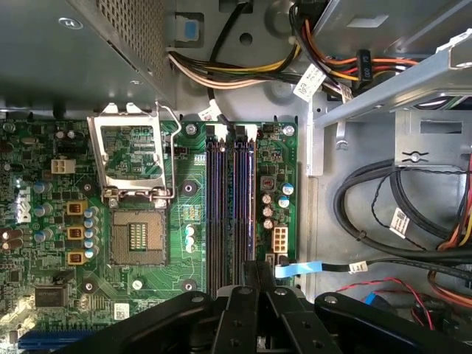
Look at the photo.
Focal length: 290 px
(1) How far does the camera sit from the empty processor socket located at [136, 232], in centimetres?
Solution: 22 centimetres.
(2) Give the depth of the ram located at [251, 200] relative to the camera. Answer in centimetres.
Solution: 20 centimetres.
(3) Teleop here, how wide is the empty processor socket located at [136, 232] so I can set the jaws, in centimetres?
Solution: 4 centimetres.
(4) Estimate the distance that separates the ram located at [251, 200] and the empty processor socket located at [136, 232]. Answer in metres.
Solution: 0.09 metres.
